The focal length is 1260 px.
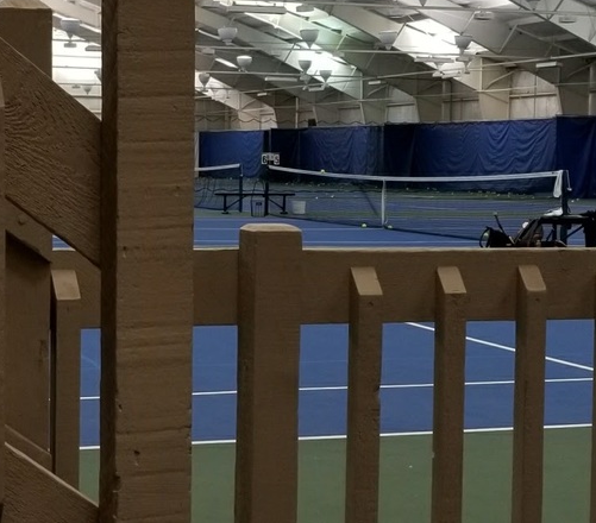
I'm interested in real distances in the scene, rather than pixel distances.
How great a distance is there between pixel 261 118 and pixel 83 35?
1594cm

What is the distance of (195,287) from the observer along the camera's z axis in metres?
2.36

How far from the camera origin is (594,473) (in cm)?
272

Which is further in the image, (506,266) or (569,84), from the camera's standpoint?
(569,84)

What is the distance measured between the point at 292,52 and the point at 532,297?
39.1 meters

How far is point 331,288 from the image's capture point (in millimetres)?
2449

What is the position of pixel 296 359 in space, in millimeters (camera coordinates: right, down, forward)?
(-3, 183, 2364)

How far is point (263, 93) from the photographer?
169ft

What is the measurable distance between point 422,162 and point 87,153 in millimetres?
36756

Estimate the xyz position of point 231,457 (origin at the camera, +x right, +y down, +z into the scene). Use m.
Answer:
(-0.29, 0.85, 5.53)

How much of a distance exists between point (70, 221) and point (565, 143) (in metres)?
30.6

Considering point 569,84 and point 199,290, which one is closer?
point 199,290

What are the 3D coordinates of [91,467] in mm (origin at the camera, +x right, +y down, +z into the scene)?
(-887, 884, 5391)

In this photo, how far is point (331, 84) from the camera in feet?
145

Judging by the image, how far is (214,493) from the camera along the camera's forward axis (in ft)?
16.1

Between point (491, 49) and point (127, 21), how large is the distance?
33.3m

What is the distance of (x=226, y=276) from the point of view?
238cm

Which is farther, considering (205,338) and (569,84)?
(569,84)

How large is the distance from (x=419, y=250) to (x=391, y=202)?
2426cm

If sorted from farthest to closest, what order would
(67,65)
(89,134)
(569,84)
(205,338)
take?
(67,65)
(569,84)
(205,338)
(89,134)

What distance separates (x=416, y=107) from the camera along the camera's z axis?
43362 millimetres

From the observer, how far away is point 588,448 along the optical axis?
19.2ft

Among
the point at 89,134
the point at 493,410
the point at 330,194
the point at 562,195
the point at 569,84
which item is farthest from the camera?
the point at 569,84
